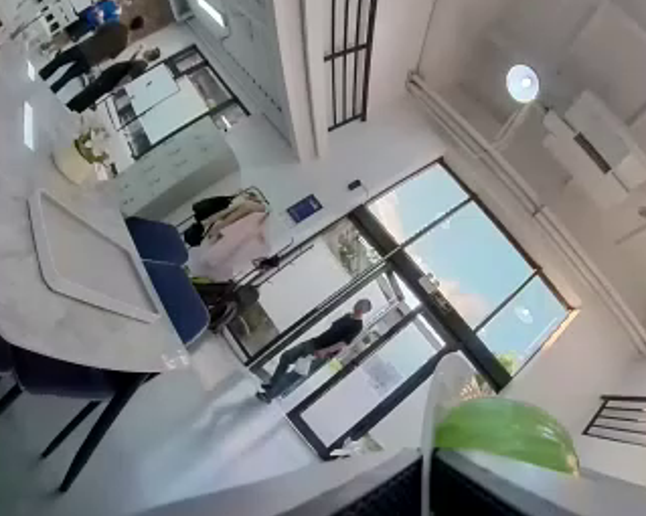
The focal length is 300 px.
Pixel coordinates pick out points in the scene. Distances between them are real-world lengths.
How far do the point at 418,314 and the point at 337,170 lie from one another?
248.5 centimetres

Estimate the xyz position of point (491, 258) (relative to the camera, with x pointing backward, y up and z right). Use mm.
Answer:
(-4362, 59, 2624)

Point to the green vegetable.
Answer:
[507, 432]

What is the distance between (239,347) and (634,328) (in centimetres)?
588.4

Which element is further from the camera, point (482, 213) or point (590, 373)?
point (482, 213)

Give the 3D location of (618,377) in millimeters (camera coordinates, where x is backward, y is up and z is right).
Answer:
(-3109, -1844, 4601)

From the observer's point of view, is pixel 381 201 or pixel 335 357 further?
pixel 381 201

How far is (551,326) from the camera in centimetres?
389.2

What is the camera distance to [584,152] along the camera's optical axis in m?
3.001

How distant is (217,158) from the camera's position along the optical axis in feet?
14.671

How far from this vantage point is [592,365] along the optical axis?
3.260 meters

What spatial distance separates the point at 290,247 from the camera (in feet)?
14.250

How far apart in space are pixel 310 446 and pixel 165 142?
475.3cm

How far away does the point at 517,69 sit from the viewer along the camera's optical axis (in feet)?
10.378

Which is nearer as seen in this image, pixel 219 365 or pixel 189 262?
pixel 219 365

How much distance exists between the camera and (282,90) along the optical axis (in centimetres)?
373.0

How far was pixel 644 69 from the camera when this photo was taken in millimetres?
2174

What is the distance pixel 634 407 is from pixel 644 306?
6.210 ft
